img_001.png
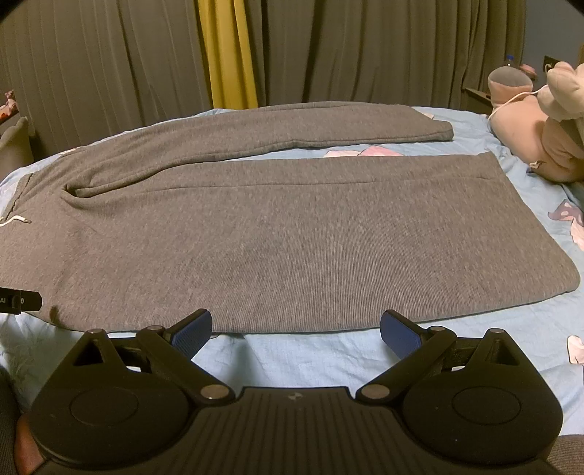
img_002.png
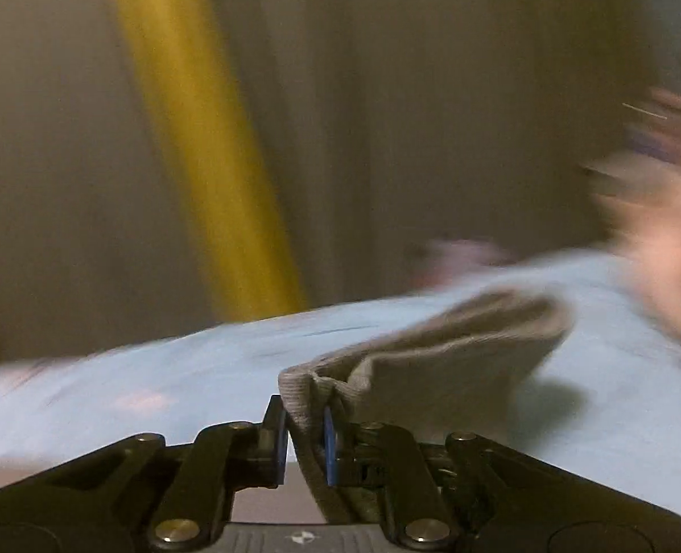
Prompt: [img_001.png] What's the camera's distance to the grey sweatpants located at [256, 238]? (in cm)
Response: 23

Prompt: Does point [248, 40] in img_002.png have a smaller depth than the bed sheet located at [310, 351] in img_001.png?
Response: no

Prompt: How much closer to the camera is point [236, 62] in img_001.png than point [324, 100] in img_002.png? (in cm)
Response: 25

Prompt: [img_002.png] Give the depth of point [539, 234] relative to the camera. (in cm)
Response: 122

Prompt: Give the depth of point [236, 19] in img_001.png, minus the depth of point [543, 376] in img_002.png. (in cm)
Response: 37

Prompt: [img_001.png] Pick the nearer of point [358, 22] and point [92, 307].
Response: point [92, 307]

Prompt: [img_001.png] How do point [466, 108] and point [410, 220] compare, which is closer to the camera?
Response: point [410, 220]

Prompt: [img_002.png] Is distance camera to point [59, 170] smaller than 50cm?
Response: no

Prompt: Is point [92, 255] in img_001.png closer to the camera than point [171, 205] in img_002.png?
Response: yes

